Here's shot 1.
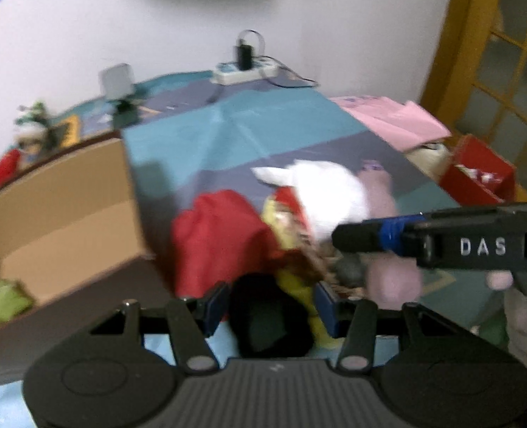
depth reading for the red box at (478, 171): 47 centimeters
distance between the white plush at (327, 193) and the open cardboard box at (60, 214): 34 centimeters
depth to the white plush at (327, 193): 24 centimeters
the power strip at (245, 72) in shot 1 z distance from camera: 58 centimeters
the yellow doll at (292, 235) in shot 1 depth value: 24 centimeters
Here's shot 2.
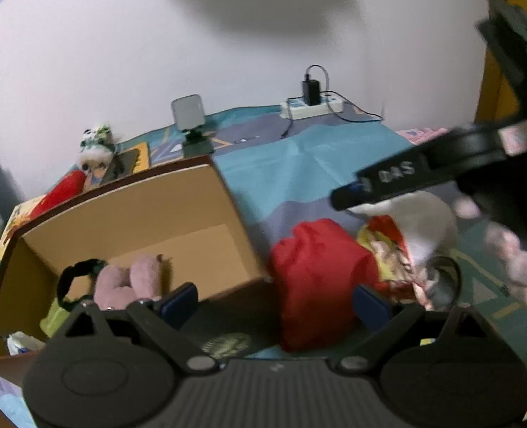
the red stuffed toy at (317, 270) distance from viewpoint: 22 centimeters
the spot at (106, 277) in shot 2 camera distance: 25 centimeters
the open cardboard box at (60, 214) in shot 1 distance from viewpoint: 28 centimeters
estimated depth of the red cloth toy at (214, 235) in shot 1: 22 centimeters
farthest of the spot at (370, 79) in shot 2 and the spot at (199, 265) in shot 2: The spot at (370, 79) in shot 2
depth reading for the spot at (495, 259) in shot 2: 24 centimeters
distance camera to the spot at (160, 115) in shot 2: 60 centimeters
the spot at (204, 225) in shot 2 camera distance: 36 centimeters
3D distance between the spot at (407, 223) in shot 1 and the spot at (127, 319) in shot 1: 12 centimeters
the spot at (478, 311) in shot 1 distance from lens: 22 centimeters
